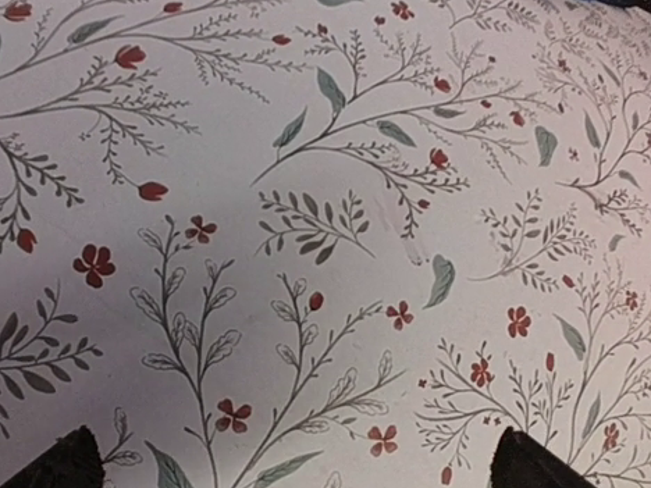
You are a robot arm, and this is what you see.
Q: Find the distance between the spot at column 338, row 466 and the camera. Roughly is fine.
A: 18 cm
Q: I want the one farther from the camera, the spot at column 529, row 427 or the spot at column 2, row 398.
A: The spot at column 529, row 427
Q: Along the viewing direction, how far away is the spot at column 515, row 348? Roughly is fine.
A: 22 cm
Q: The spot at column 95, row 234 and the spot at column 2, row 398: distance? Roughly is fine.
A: 8 cm
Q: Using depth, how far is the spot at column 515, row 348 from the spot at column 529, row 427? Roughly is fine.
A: 4 cm
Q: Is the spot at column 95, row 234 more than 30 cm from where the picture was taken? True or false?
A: False
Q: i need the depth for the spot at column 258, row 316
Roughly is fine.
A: 19 cm
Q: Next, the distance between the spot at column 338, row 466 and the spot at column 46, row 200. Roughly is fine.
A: 16 cm
